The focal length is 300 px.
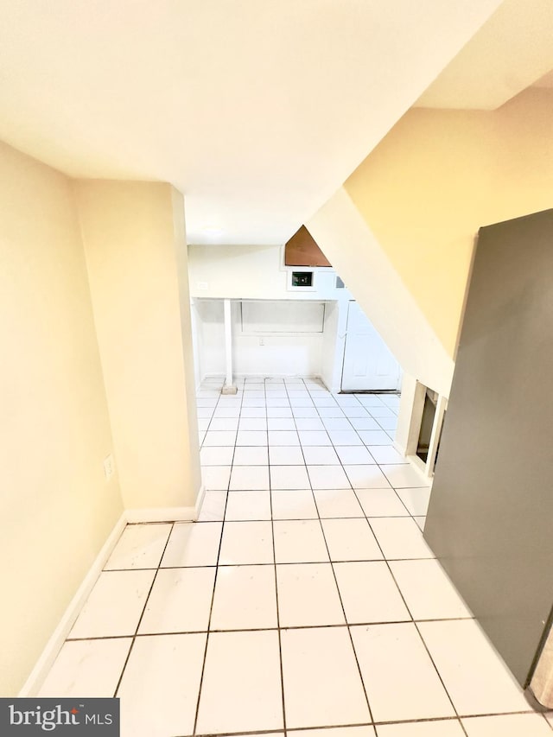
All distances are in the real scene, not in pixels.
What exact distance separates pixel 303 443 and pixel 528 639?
1.87 metres

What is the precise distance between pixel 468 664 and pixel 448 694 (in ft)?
0.51

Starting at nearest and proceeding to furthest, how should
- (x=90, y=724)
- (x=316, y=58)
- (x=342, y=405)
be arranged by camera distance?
1. (x=316, y=58)
2. (x=90, y=724)
3. (x=342, y=405)

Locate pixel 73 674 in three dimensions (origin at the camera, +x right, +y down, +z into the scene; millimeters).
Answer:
(-772, 1160, 1147)

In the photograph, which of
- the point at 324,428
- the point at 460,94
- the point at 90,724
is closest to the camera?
the point at 90,724

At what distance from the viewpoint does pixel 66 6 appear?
47 cm

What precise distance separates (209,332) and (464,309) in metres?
3.62

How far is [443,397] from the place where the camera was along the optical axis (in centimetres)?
208

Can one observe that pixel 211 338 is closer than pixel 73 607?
No

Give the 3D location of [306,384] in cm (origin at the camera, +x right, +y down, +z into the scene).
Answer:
(44, 24, 447)

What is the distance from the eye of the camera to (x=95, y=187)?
1.36m

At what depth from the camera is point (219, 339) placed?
180 inches

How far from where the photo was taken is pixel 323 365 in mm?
4625

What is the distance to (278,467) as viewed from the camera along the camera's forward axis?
8.02ft

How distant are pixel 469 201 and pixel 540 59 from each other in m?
0.45

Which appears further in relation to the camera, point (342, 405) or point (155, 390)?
point (342, 405)

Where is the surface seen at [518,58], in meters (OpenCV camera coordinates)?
(0.82, -1.06, 1.03)

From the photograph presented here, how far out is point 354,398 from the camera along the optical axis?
3.99m

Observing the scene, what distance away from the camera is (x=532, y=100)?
1.28 metres

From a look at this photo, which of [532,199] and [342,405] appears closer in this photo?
[532,199]

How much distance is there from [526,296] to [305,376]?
12.2 ft

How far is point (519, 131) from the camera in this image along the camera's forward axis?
1.31 m

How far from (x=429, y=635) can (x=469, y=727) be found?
0.92 feet
